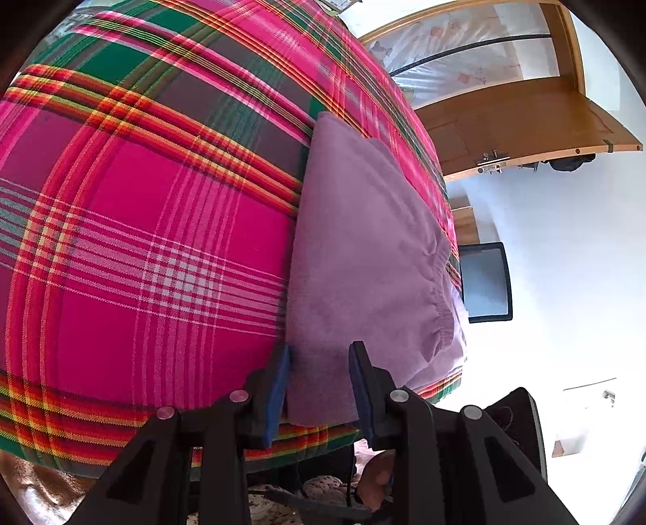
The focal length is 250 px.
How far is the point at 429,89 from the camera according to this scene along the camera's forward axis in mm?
1305

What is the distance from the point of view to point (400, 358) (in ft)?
0.600

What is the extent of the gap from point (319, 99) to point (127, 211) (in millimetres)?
206

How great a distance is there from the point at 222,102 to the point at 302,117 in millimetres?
77

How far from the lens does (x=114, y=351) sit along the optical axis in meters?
0.069

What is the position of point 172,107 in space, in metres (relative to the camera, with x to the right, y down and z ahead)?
(-0.081, -0.096, 0.091)

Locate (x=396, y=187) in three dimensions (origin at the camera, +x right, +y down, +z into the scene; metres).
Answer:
(0.070, -0.088, 0.207)

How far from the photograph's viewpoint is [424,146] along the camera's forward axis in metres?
0.528

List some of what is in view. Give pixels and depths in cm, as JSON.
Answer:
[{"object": "plaid bedspread", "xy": [141, 242], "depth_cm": 8.3}, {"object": "purple garment", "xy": [363, 258], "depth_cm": 16.4}]

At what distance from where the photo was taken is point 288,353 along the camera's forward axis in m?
0.119

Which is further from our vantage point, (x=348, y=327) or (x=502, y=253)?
(x=502, y=253)

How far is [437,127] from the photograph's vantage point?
50.23 inches

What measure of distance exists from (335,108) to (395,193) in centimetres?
11.8

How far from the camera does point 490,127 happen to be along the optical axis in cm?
94.6

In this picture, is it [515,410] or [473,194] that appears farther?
[473,194]

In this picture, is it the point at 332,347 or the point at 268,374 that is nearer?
the point at 268,374

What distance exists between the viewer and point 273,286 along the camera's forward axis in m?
0.134

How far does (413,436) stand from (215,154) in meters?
0.154
